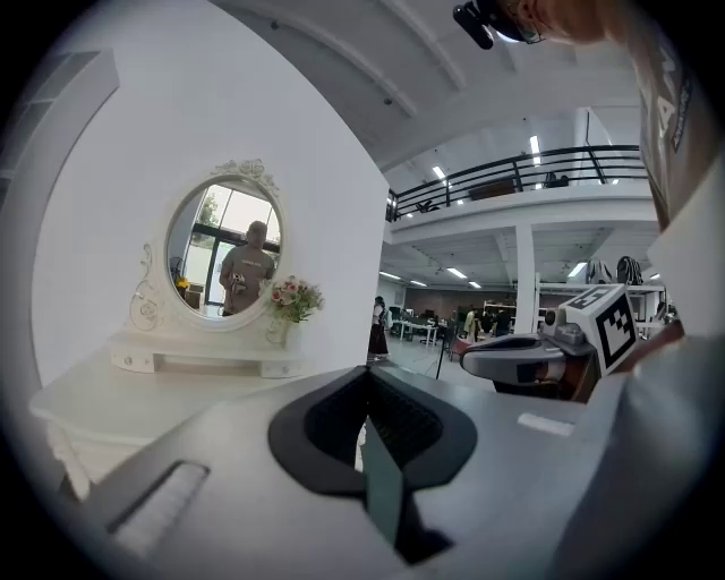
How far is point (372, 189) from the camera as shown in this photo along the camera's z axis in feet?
3.61

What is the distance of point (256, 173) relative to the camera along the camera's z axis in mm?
557

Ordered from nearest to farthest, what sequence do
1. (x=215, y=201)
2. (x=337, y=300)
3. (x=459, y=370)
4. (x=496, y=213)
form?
(x=215, y=201), (x=337, y=300), (x=496, y=213), (x=459, y=370)

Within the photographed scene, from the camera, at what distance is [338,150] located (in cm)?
86.6

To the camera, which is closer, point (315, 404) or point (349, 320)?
point (315, 404)

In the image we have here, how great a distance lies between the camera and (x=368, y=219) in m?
1.09

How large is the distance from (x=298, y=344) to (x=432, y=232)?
116.39 inches

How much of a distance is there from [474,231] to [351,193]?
227.5 centimetres

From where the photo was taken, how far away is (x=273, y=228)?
0.68 m

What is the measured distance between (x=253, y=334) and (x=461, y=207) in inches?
122.10

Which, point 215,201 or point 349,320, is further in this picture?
point 349,320

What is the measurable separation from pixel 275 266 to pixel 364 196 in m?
0.73

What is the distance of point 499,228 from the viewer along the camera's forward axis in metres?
2.04

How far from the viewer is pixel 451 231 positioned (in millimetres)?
2615

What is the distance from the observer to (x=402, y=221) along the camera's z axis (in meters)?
3.37

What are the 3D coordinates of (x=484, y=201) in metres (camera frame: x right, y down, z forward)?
(1.827, -1.321, 2.143)

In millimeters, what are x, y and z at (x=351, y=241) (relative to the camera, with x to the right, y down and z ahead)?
(-77, -267, 983)

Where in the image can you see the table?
(126, 391)
